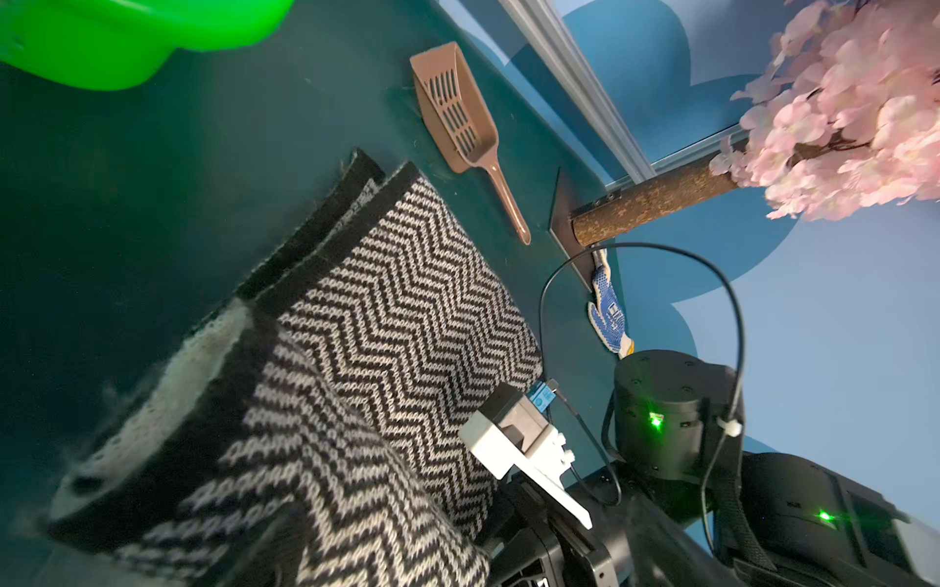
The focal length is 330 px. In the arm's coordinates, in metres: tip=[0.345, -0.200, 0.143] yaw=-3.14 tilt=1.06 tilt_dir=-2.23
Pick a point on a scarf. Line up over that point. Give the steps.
Scarf: pixel (396, 304)
Spot straight below the gripper: (347, 467)
Error right in the picture ≈ 0.048 m
Error up in the picture ≈ 0.086 m
Picture right, in the arm's axes = (cos(yaw), sin(yaw)) = (cos(-3.14), sin(-3.14)) = (-1.000, -0.002)
Picture up, in the arm's axes = (-sin(yaw), cos(yaw)) = (0.002, -1.000)
Move = error right × picture right + error up × picture up = 0.048 × (-1.000, -0.002) + 0.086 × (0.002, -1.000) = (-0.048, -0.086) m
New position = tip + move = (0.345, -0.200) + (-0.048, -0.086) = (0.297, -0.286) m
Distance to move = √((-0.048)² + (-0.086)²) = 0.098 m
Lined up to begin with (within 0.02 m)? 0.098 ≥ 0.02, so no
